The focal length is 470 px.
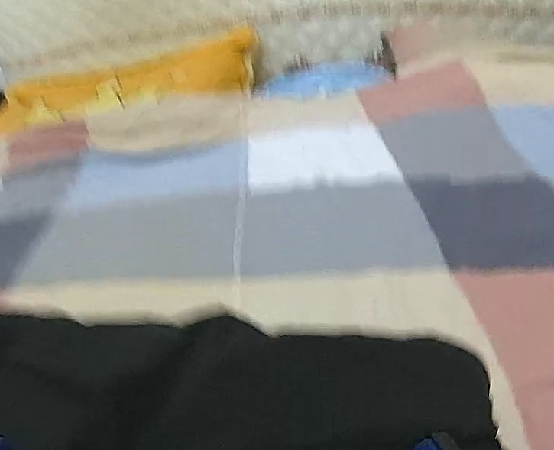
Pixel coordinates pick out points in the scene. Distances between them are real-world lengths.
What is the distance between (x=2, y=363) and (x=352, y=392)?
14.7 centimetres

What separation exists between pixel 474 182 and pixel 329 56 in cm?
56.1

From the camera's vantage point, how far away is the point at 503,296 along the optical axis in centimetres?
35.4

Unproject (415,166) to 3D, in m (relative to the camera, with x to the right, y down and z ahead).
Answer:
(0.166, -0.073, 0.547)

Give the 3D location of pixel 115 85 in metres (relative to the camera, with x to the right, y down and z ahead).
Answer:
(-0.307, -0.284, 0.858)

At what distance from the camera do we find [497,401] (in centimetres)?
26.9

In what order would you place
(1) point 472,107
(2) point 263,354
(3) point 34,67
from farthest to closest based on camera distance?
(3) point 34,67
(1) point 472,107
(2) point 263,354

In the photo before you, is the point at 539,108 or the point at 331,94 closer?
the point at 539,108

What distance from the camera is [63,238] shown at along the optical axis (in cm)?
52.5

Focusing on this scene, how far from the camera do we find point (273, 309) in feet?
1.229

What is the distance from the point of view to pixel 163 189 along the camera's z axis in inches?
23.01

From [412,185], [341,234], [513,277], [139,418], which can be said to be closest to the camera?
[139,418]

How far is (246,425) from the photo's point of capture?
15.4cm

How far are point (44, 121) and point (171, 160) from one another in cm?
31.4

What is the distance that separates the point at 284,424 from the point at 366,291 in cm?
23.4

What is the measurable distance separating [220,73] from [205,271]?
1.697 ft

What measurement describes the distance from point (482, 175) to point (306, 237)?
0.773ft

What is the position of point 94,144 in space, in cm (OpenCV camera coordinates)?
(-28.9, -13.7, 71.2)

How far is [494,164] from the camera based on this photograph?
532mm

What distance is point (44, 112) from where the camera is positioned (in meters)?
0.823

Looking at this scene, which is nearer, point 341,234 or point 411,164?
point 341,234

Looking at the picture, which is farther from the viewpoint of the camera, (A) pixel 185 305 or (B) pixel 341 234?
(B) pixel 341 234

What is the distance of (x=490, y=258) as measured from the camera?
395mm
